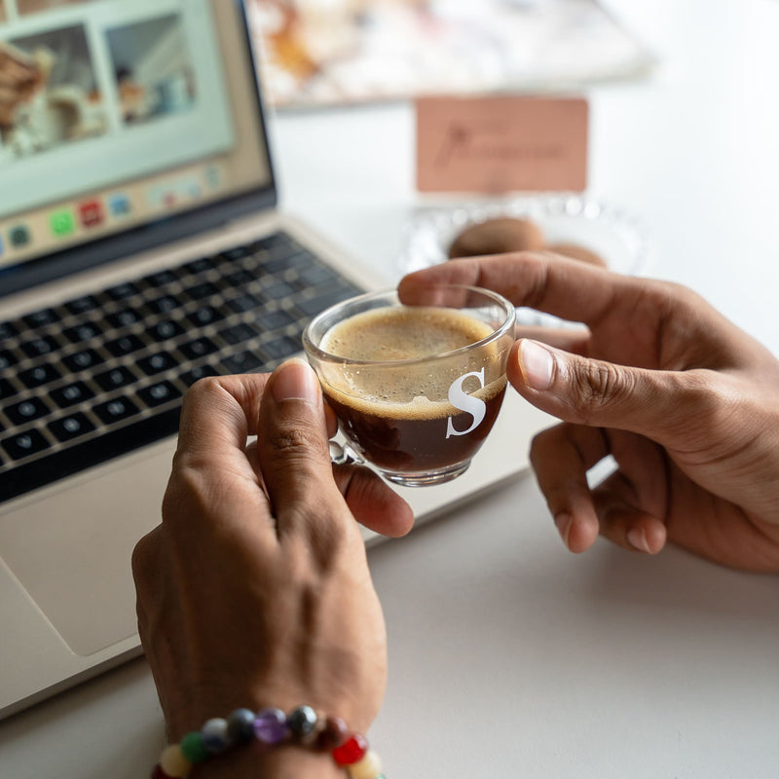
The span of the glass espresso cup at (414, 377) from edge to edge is 6.3cm.
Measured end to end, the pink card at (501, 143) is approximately 8.2cm.
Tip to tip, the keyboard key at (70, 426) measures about 1.5cm.
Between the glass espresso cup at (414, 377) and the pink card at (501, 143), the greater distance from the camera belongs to the pink card.
